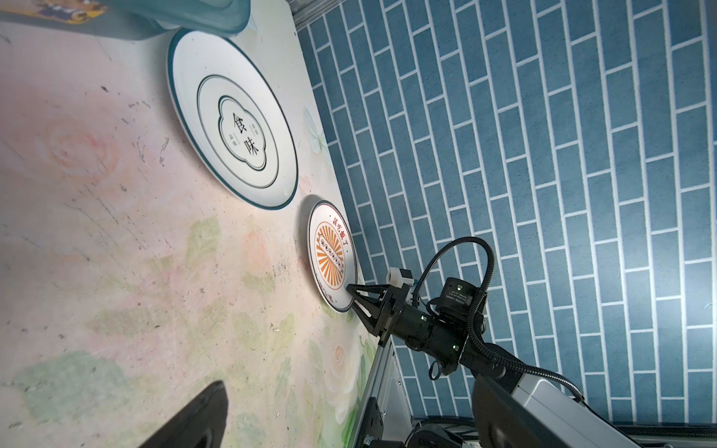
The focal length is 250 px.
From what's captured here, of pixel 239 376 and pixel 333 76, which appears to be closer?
pixel 239 376

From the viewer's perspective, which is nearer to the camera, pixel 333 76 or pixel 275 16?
pixel 275 16

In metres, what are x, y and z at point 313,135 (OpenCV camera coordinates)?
(-0.072, -0.191, 0.491)

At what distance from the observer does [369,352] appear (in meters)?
0.538

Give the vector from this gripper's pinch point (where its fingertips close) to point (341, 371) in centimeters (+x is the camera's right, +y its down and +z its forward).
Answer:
(-1.4, 15.1, 31.7)

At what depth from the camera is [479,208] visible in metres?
0.552

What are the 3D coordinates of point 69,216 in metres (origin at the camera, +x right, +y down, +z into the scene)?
(-0.161, -0.013, 0.143)

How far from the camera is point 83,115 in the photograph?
6.23 inches

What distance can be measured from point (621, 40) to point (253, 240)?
2.179ft

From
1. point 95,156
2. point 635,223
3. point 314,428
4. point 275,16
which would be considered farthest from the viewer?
point 635,223

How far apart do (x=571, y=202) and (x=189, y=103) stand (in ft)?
2.113

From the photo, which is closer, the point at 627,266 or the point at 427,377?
the point at 627,266

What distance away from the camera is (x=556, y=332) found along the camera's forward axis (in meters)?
0.566

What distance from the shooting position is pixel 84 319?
141mm

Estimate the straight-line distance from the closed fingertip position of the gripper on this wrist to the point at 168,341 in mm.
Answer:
157

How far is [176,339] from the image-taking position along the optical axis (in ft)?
0.608

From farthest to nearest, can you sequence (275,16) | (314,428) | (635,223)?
1. (635,223)
2. (275,16)
3. (314,428)

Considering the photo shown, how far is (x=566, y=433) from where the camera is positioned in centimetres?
30.6

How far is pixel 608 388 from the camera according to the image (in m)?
0.565

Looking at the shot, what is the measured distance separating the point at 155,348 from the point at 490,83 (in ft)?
2.071

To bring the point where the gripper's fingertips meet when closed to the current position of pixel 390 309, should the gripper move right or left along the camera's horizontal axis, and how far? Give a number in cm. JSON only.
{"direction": "right", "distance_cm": 6.4}

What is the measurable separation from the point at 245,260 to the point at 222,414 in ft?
0.638

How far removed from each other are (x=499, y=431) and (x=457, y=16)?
2.090 feet

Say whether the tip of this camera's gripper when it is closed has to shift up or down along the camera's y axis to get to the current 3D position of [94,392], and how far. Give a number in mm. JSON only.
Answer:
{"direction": "down", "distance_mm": 29}

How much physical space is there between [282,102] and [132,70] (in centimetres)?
23.1

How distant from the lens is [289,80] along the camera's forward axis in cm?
43.3

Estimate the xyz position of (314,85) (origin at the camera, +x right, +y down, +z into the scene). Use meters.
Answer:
(-0.085, -0.343, 0.594)
